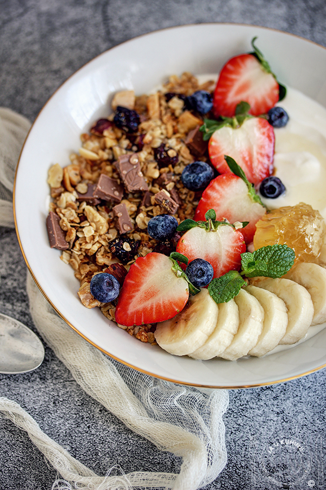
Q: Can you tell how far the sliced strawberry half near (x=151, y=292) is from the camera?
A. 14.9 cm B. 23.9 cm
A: B. 23.9 cm
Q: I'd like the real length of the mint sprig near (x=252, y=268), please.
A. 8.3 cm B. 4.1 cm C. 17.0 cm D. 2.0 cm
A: B. 4.1 cm
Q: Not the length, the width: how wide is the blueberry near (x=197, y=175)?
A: 1.4 cm
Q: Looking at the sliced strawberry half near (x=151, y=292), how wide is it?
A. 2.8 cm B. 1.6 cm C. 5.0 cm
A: A. 2.8 cm
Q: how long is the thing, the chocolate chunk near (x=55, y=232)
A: 1.9 cm
